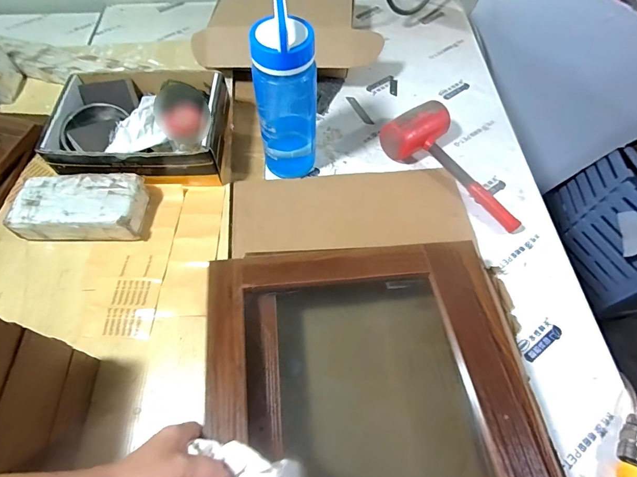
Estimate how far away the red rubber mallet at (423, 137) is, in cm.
66.0
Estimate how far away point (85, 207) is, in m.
0.590
